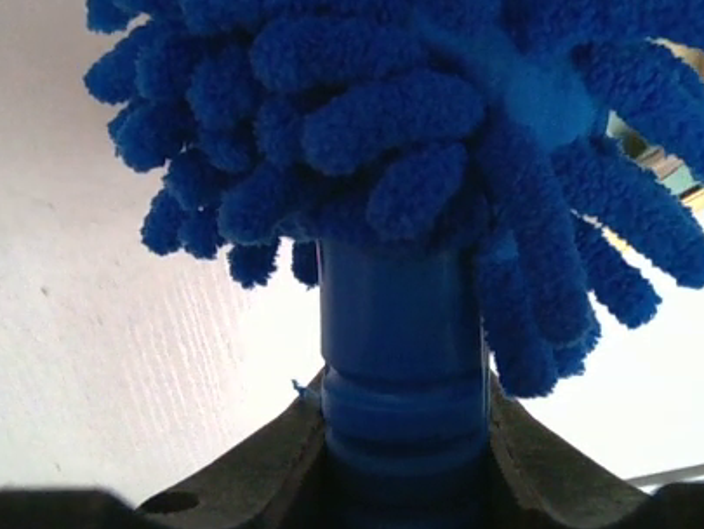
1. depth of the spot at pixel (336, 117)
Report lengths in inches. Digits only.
3.2
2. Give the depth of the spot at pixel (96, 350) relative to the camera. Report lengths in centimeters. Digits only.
26.7
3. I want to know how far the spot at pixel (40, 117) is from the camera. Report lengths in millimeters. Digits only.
238
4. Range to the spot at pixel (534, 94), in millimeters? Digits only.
87
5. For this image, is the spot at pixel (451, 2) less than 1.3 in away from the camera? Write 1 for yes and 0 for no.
0
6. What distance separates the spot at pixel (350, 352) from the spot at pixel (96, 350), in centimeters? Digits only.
19.4
